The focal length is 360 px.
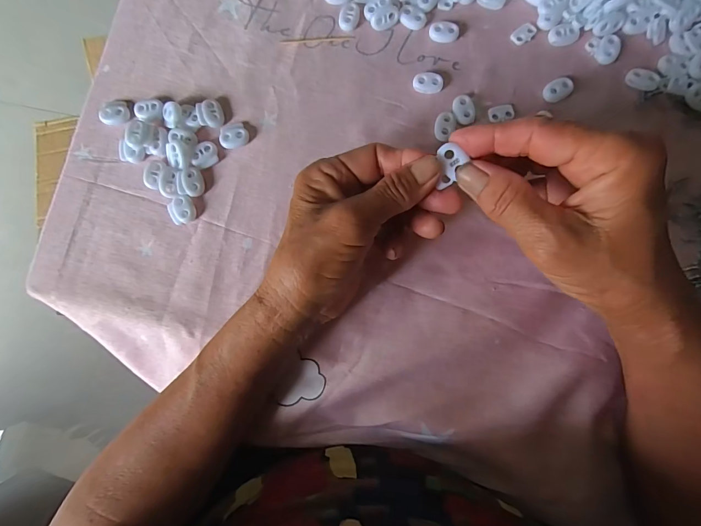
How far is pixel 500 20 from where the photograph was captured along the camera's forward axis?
0.923 ft

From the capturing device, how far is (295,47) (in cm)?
28.7

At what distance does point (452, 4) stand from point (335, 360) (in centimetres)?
29.0

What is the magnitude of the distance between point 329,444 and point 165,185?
23.1 centimetres

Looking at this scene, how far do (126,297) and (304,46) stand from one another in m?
0.237

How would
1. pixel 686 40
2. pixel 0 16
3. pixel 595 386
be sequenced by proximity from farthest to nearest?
pixel 0 16 > pixel 686 40 > pixel 595 386

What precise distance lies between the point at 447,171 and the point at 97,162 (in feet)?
0.870

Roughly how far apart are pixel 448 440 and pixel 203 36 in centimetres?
35.8

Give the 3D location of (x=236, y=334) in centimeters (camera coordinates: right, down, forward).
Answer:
(-6.5, 4.1, 20.5)

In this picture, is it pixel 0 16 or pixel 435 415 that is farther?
pixel 0 16

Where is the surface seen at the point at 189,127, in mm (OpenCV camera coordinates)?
(-124, -104, 277)

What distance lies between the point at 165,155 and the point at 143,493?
0.759 feet

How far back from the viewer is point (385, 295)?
0.859ft

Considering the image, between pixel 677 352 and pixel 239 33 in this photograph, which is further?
pixel 239 33

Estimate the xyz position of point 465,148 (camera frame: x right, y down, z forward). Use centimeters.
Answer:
(6.3, -6.2, 19.6)

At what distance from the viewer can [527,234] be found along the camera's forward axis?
0.178 metres

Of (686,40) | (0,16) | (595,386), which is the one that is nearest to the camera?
(595,386)

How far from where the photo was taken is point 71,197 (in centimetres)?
27.6

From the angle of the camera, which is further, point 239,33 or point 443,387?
point 239,33

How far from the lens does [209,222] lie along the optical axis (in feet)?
0.893

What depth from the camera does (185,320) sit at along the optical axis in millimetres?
264

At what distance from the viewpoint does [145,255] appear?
27.1cm

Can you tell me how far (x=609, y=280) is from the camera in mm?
167
